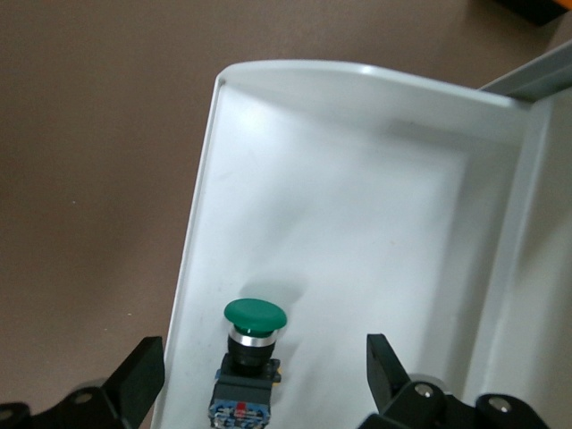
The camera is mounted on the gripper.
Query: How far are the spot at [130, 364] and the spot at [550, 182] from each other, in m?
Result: 0.223 m
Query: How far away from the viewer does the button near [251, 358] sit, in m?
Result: 0.201 m
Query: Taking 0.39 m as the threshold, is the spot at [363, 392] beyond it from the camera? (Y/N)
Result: N
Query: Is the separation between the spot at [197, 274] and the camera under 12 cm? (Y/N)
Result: N
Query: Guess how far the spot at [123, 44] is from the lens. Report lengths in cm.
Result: 29.0 cm
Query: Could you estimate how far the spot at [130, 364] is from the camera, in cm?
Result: 12.4 cm
